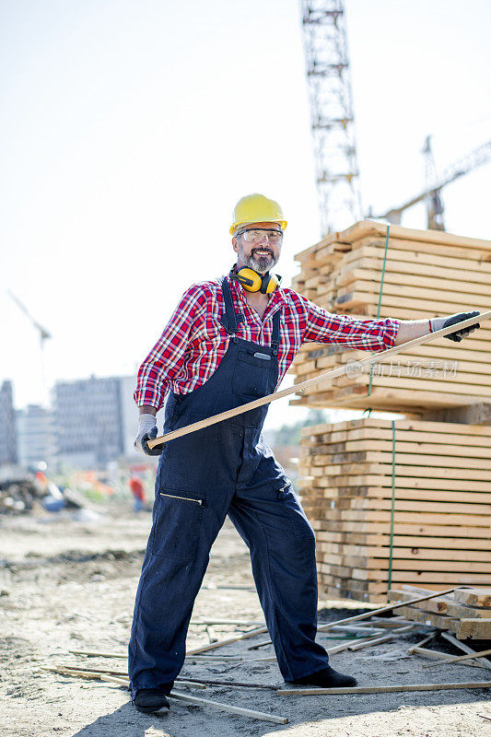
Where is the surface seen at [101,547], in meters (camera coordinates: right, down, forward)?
(-2.57, 3.20, 13.46)

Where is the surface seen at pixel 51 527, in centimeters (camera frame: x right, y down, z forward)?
(-454, 371, 1759)

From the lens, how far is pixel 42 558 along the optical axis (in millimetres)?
11273

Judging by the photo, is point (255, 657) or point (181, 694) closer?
point (181, 694)

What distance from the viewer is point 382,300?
553 centimetres

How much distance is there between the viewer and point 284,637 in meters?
3.71

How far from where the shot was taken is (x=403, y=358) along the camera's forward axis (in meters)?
5.45

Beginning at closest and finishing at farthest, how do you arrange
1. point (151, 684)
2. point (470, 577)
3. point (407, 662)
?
1. point (151, 684)
2. point (407, 662)
3. point (470, 577)

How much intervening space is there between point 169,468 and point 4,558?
850cm

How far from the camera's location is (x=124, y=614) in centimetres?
652

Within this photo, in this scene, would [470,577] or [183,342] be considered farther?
[470,577]

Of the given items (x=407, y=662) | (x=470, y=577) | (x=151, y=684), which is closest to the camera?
(x=151, y=684)

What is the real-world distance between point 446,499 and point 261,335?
2.45m

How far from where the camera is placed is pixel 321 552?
5.92 m

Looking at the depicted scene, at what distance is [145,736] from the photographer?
3084 millimetres

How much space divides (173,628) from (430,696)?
1208 mm

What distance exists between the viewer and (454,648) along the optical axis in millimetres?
4430

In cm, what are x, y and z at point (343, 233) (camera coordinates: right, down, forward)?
(74, -102, 571)

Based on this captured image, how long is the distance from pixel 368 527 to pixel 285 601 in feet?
5.50

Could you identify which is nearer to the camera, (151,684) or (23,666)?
(151,684)

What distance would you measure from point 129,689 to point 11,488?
21.5 m

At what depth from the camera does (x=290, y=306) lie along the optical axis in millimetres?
4012

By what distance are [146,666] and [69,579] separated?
5799 mm
